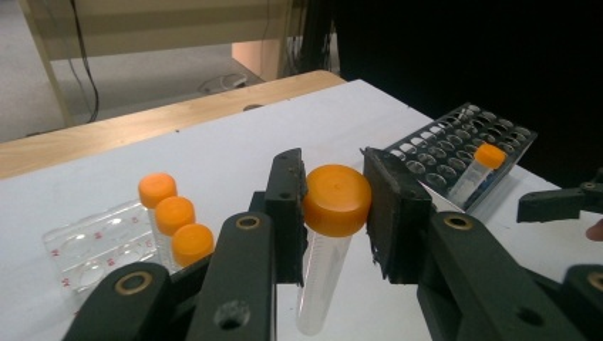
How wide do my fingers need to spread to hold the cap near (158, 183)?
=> 0.021 m
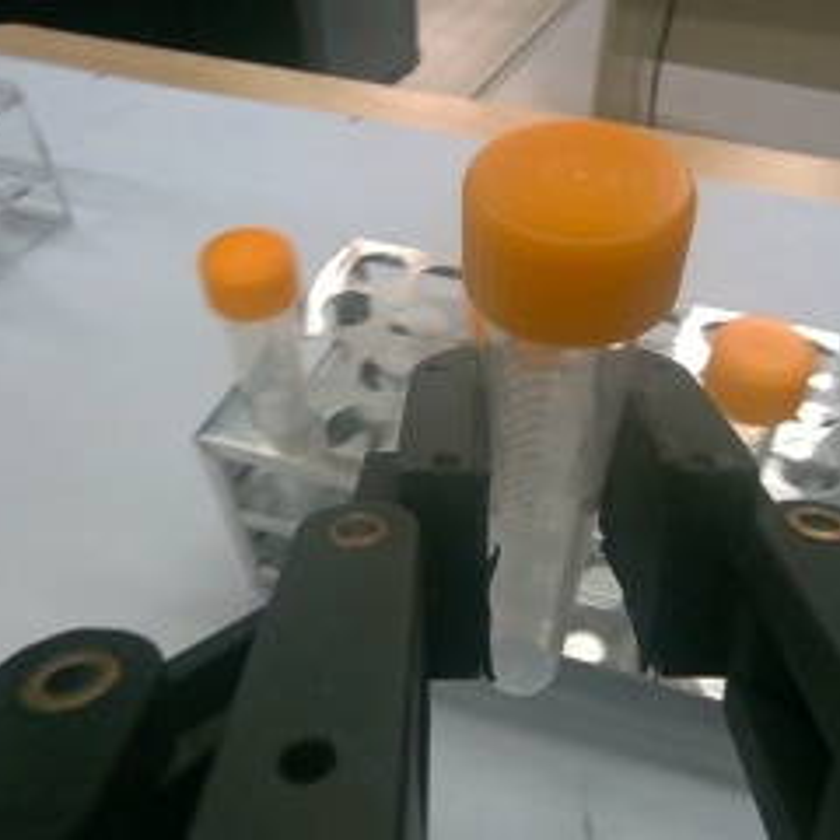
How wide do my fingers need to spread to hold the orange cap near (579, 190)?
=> 0.019 m
